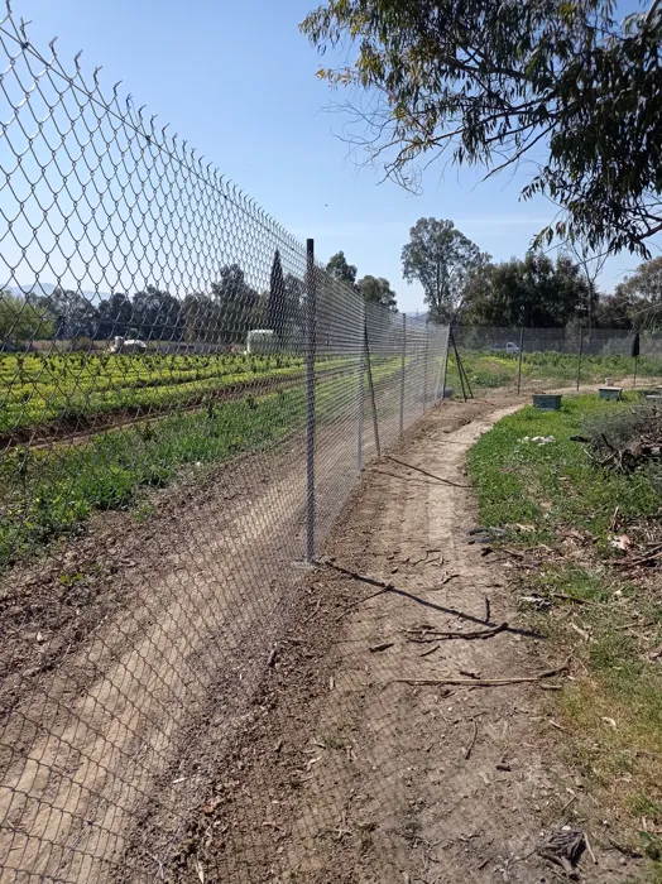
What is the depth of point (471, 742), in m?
2.94
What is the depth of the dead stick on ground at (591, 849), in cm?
234.0
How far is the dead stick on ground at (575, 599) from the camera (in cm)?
438.9
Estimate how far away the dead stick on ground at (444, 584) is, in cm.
478.9
